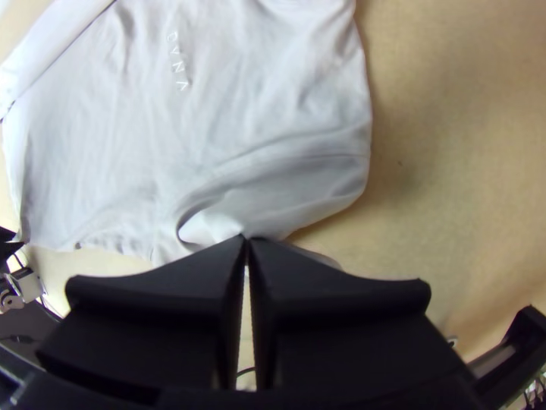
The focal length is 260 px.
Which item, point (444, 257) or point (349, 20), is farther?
point (444, 257)

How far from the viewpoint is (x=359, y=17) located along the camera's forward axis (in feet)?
0.482

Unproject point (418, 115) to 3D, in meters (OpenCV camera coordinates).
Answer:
(0.107, -0.060, 0.160)

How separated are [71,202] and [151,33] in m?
0.237

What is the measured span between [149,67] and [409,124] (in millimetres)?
224

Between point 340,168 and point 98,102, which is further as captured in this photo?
point 98,102

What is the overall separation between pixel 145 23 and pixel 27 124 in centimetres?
29.2

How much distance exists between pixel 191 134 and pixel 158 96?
4.9cm

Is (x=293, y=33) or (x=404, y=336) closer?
(x=404, y=336)

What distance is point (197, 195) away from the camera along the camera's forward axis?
0.211 m

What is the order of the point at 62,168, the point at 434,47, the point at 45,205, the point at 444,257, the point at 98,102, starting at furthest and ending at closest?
the point at 45,205
the point at 62,168
the point at 98,102
the point at 444,257
the point at 434,47

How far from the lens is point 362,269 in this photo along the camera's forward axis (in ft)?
0.663

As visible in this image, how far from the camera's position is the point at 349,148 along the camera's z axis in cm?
17.3

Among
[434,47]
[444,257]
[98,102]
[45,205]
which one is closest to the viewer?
[434,47]

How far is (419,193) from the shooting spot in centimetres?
17.5

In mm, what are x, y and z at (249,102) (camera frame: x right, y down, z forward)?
(-17, -76, 184)

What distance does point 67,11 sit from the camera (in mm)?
194

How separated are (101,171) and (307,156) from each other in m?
0.218

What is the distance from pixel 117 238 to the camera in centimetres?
25.8

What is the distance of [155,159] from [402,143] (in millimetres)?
206

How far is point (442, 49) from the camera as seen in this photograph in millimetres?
139

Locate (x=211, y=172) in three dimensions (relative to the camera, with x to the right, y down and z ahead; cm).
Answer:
(-4.9, -2.6, 20.6)

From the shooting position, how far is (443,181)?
6.62 inches
